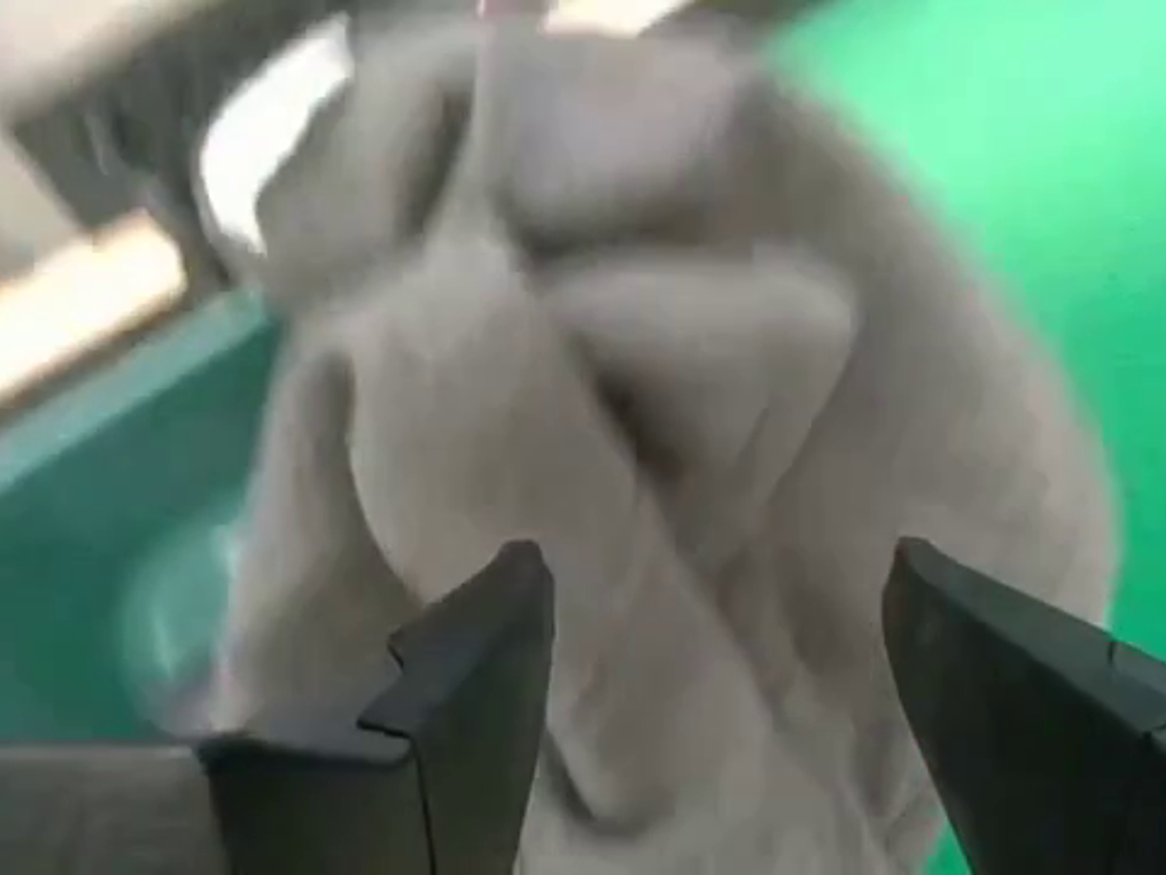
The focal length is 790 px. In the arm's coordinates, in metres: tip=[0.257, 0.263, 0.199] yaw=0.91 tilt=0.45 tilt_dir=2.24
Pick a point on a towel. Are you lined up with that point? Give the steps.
Towel: at (661, 414)
Going straight down, the gripper lands at: (672, 562)
Error right in the image ~ -0.002 m
Error up in the image ~ 0.029 m
Image right, in the arm's axes = (cos(yaw), sin(yaw)) = (cos(0.91), sin(0.91)) = (0.614, 0.790)
Image up, in the arm's axes = (-sin(yaw), cos(yaw)) = (-0.790, 0.614)
Move = error right * image right + error up * image up = -0.002 * (0.614, 0.790) + 0.029 * (-0.790, 0.614) = (-0.024, 0.016) m
New position = tip + move = (0.257, 0.263) + (-0.024, 0.016) = (0.233, 0.279) m
Distance to move = sqrt((-0.024)**2 + 0.016**2) = 0.029 m
Lined up (within 0.02 m)? 0.029 >= 0.02, so no
